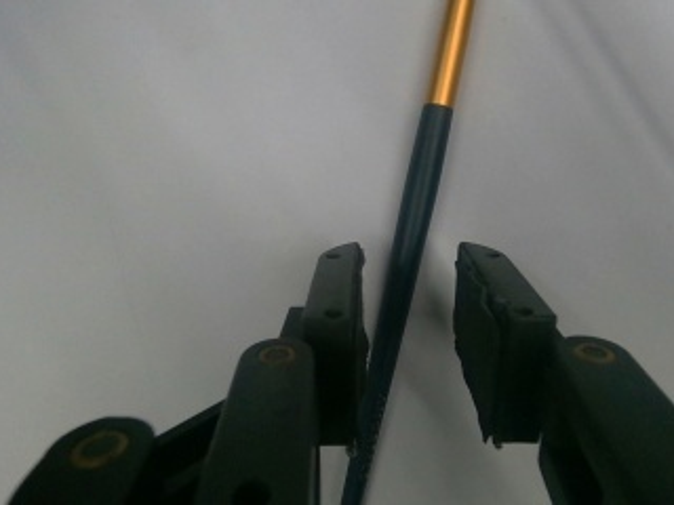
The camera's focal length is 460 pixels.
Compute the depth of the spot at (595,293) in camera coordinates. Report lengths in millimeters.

That's 111mm.

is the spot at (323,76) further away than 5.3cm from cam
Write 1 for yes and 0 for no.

1

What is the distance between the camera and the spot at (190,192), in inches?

Its depth is about 4.7in.

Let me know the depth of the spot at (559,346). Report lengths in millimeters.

67mm from the camera.

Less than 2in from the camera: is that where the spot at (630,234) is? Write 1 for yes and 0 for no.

0

